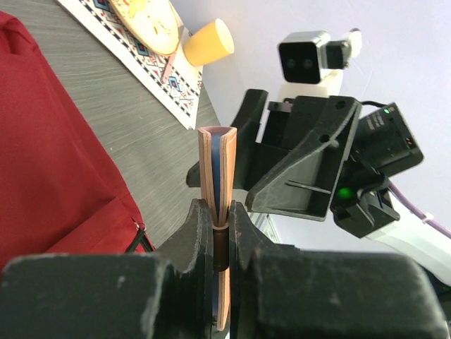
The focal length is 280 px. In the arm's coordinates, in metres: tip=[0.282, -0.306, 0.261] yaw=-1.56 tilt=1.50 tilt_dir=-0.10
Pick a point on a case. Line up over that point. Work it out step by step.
Case: pixel (216, 169)
Spot straight below the gripper: (72, 247)
Gap right in the picture ≈ -0.028 m (as if seen from straight overhead; perspective puts the point's pixel right of the landing spot)
Gap up in the picture ≈ 0.002 m
Picture right, in the arm's axes = (cos(yaw), sin(yaw)) = (cos(-1.56), sin(-1.56)) = (0.011, -1.000)
Picture up, in the arm's axes = (-sin(yaw), cos(yaw)) = (1.000, 0.011)
Move = gap right · picture right + gap up · picture up = -0.028 · (0.011, -1.000) + 0.002 · (1.000, 0.011) = (0.002, 0.028) m
Goal = tip + move = (0.282, -0.306) + (0.002, 0.028) = (0.284, -0.278) m
Length of the move = √(0.002² + 0.028²) = 0.028 m
Lined up before moving (within 0.02 m)? 0.028 ≥ 0.02, so no
